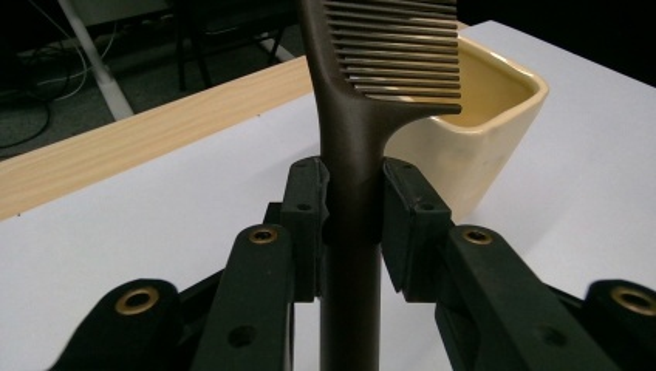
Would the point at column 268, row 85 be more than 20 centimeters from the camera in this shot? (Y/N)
Y
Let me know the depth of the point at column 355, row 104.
10.1 centimeters
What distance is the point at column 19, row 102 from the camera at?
134.7 centimeters
